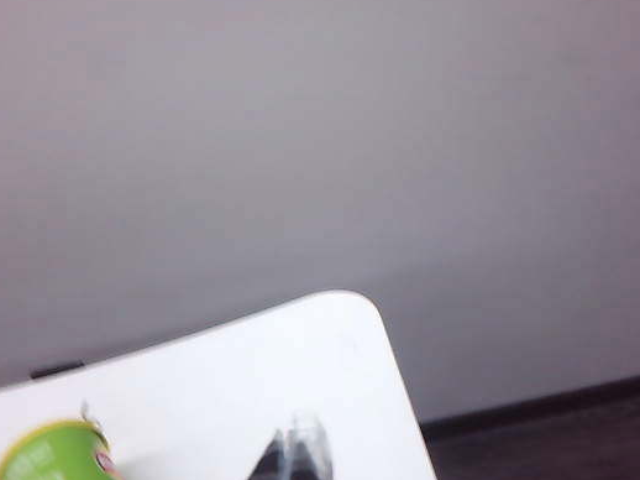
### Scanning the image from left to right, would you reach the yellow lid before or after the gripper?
before

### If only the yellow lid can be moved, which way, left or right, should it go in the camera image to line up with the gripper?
right

